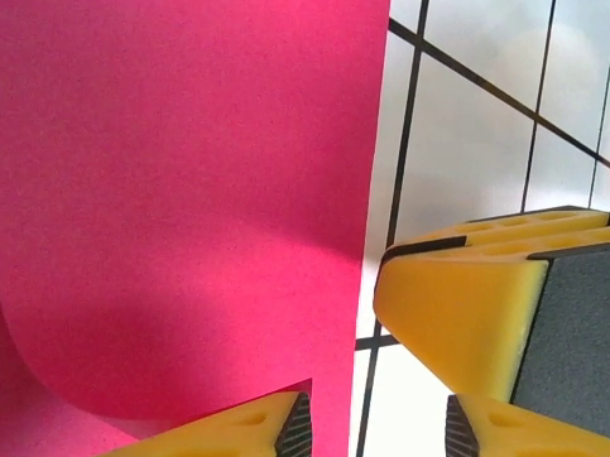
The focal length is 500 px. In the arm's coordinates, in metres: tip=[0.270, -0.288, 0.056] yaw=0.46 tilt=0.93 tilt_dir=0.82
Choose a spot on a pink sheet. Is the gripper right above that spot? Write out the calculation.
Pink sheet: pixel (178, 80)
Where the gripper would land: (230, 352)
Offset right in the picture ≈ -0.010 m
Offset up in the picture ≈ 0.064 m
Picture right, in the arm's axes = (cos(yaw), sin(yaw)) = (cos(0.46), sin(0.46)) = (0.896, 0.444)
Picture up, in the arm's axes = (-sin(yaw), cos(yaw)) = (-0.444, 0.896)
Move = offset right * picture right + offset up * picture up = -0.010 * (0.896, 0.444) + 0.064 * (-0.444, 0.896) = (-0.037, 0.053) m
Target = tip + move = (0.270, -0.288) + (-0.037, 0.053) = (0.233, -0.235) m
Distance to move = sqrt((-0.037)^2 + 0.053^2) = 0.065 m
Lined up (within 0.02 m)? 0.065 >= 0.02, so no
